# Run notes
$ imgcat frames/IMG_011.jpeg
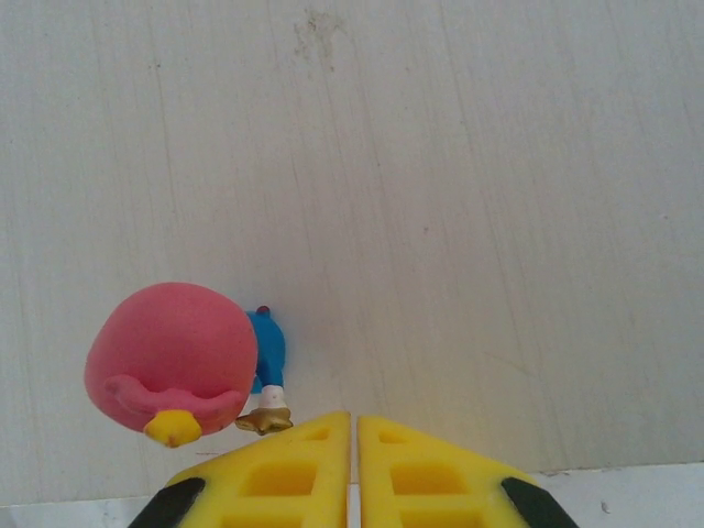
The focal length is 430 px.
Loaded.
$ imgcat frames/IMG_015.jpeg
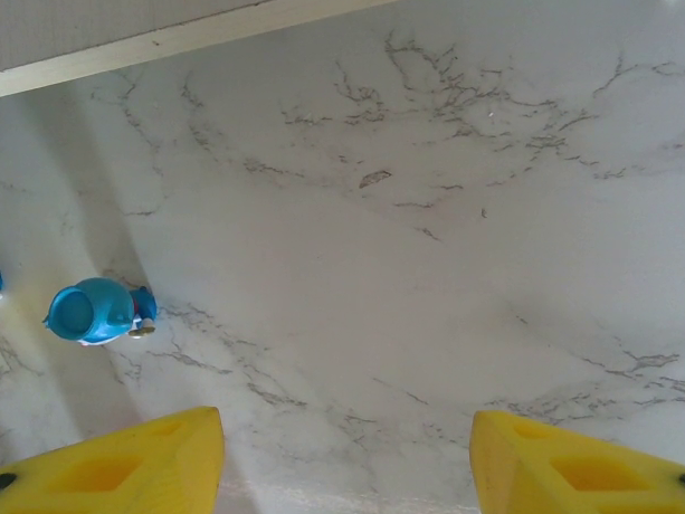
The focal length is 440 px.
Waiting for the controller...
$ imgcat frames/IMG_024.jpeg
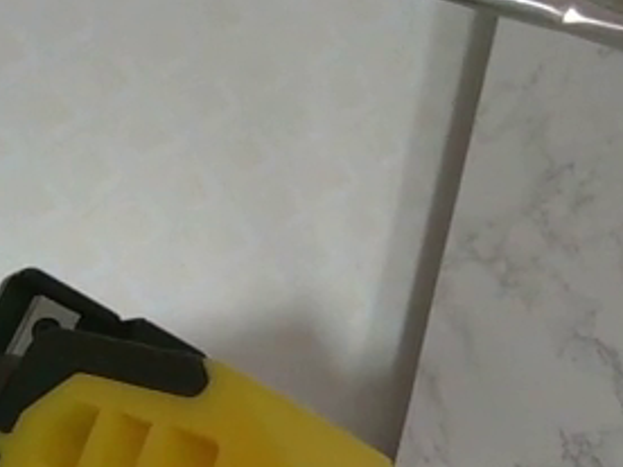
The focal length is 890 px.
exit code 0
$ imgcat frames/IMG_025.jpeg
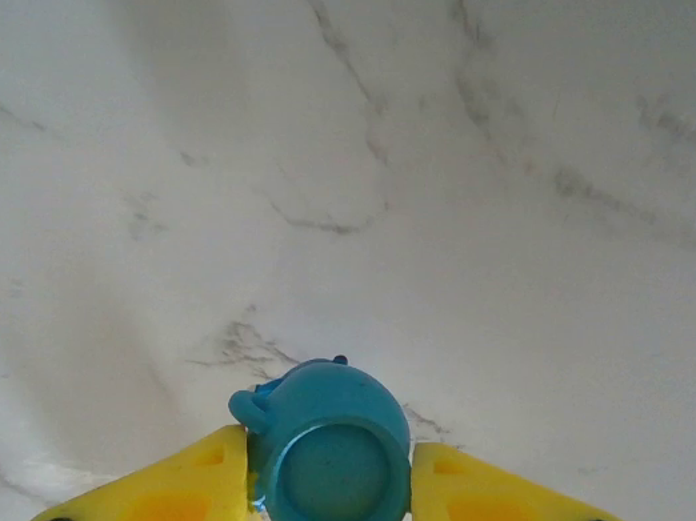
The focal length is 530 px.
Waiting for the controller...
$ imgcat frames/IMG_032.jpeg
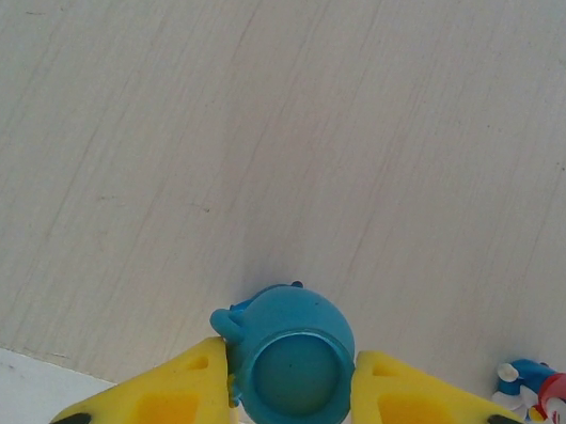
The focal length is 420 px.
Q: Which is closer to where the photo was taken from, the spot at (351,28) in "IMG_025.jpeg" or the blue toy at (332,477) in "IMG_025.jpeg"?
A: blue toy at (332,477) in "IMG_025.jpeg"
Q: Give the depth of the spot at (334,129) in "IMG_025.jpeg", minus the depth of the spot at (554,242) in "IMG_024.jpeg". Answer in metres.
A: -0.416
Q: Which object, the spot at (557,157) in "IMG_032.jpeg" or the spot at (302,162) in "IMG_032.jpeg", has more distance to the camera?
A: spot at (557,157) in "IMG_032.jpeg"
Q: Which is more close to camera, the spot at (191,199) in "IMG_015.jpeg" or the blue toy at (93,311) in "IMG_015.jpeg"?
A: blue toy at (93,311) in "IMG_015.jpeg"
